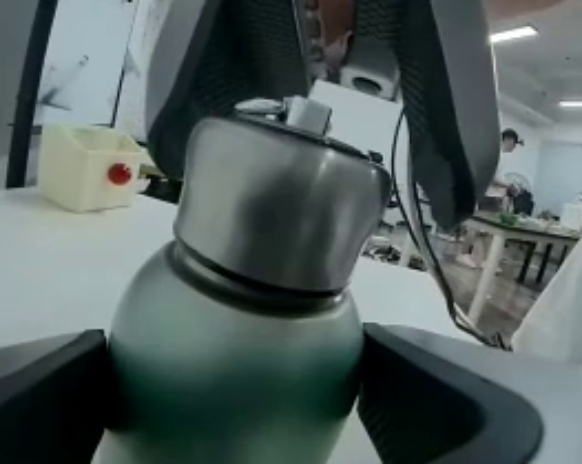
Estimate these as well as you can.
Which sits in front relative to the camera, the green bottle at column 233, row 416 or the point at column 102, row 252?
I'd say the green bottle at column 233, row 416.

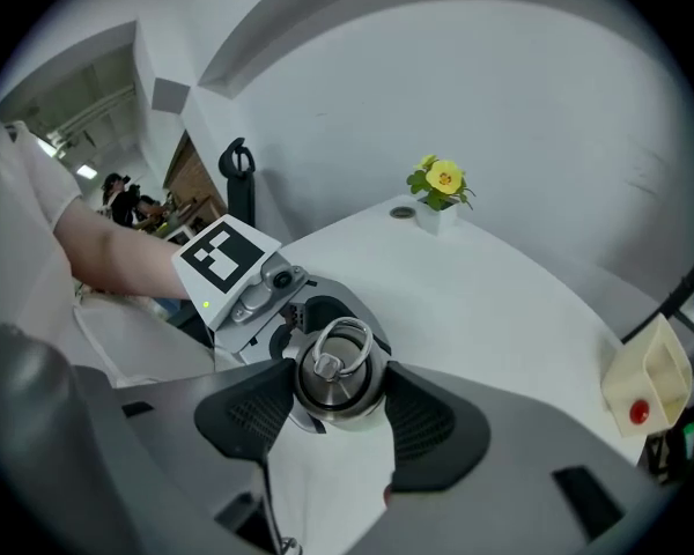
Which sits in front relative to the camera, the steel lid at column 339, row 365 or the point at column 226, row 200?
I'd say the steel lid at column 339, row 365.

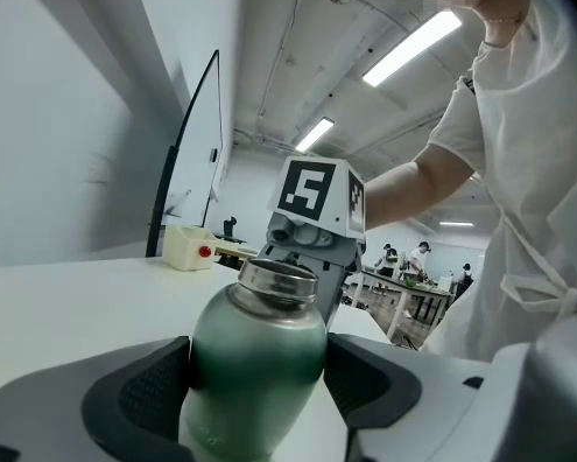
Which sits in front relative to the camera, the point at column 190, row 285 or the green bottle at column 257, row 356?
I'd say the green bottle at column 257, row 356.

